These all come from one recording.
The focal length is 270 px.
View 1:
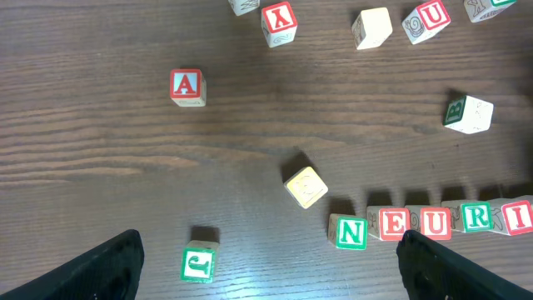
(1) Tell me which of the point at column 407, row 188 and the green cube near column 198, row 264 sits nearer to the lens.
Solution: green cube near column 198, row 264
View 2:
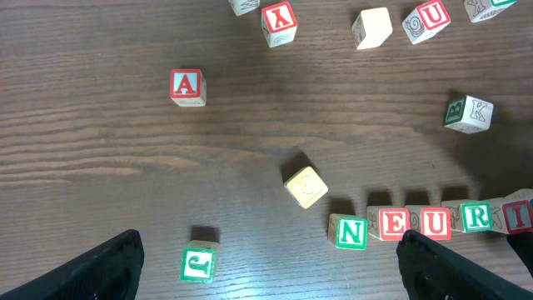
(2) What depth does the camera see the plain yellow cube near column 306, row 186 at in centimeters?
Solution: 26
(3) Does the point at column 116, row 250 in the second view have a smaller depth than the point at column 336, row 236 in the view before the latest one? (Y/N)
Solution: Y.
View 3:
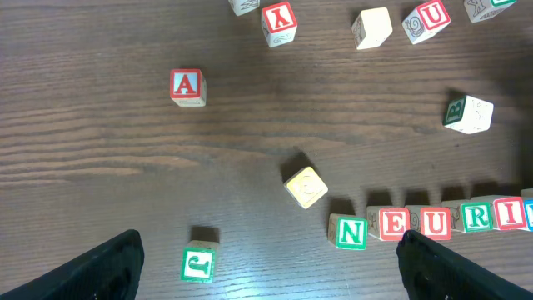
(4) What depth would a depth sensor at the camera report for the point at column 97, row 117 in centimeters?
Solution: 29
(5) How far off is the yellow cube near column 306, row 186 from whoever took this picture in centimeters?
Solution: 26
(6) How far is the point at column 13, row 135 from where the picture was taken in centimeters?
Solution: 28
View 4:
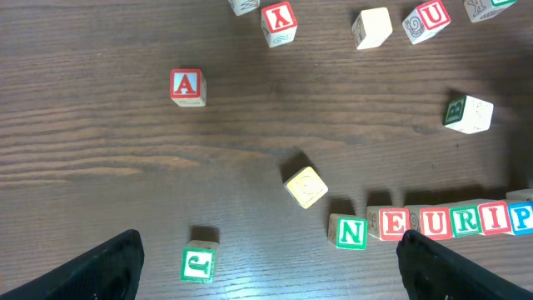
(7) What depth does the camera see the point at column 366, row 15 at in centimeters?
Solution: 28
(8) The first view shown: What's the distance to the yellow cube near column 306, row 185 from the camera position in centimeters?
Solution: 26
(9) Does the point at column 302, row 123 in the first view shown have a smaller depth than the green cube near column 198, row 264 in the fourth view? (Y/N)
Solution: N.
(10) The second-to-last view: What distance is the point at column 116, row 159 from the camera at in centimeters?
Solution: 29
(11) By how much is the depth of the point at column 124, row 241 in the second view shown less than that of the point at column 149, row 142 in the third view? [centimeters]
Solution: 20
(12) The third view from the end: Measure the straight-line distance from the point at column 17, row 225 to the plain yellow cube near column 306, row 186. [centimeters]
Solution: 30
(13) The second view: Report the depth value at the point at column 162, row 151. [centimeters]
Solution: 29
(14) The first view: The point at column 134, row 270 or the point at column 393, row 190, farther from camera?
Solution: point at column 393, row 190
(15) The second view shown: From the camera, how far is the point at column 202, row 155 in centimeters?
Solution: 29
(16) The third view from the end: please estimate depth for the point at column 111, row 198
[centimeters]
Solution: 28
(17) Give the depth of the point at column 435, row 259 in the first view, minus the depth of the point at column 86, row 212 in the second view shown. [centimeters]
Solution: -21
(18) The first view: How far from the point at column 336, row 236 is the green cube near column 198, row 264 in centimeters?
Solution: 13
